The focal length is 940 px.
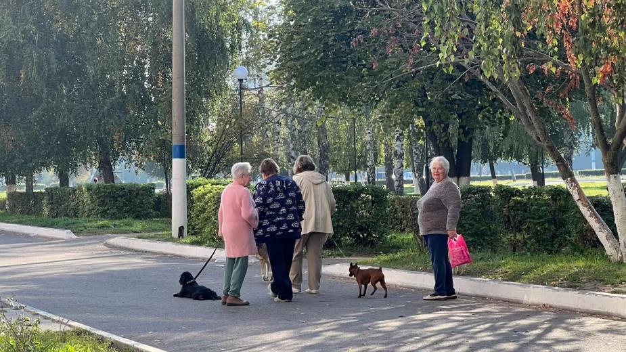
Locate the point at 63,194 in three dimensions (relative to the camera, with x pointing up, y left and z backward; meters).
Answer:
(-0.65, 8.70, -32.81)

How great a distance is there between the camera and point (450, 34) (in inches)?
449

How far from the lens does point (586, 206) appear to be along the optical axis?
1274cm

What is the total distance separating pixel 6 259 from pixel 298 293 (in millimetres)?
8508

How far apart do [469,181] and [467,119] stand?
6.60 feet

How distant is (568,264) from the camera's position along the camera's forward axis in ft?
39.6

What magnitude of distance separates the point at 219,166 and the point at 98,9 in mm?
7173

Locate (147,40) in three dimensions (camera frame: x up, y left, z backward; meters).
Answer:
(4.81, 5.90, -33.53)

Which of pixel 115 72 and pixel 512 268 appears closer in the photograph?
pixel 512 268

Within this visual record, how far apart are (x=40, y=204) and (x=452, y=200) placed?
27.1 meters

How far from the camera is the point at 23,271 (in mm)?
15586

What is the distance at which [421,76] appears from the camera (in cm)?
1970

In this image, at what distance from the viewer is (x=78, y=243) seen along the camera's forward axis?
2309 centimetres

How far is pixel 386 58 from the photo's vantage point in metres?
20.3

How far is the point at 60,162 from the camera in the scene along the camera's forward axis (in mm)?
36281

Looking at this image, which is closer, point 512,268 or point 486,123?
point 512,268

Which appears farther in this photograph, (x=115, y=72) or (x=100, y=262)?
(x=115, y=72)

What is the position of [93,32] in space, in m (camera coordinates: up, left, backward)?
(5.15, 7.85, -33.72)

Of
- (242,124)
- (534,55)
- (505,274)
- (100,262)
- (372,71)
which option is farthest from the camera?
(242,124)

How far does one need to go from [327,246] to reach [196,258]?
252 cm

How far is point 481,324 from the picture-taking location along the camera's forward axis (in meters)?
9.19

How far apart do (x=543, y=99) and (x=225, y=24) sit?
19444 millimetres

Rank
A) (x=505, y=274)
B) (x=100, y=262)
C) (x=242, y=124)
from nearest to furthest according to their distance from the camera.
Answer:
(x=505, y=274)
(x=100, y=262)
(x=242, y=124)
